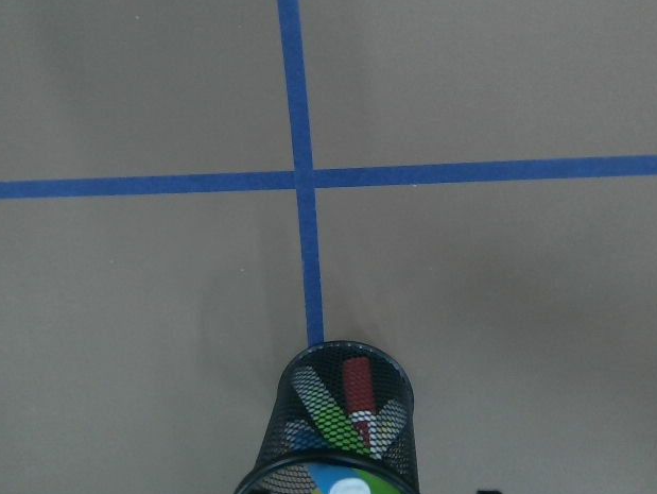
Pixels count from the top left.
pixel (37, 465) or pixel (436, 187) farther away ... pixel (37, 465)
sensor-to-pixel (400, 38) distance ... 23.3 centimetres
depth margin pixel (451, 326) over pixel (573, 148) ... 3.7 centimetres
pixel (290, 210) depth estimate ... 26.6 centimetres
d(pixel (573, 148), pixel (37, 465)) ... 39.8 centimetres
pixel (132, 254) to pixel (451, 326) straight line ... 18.8 centimetres
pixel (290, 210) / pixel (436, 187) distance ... 7.9 centimetres
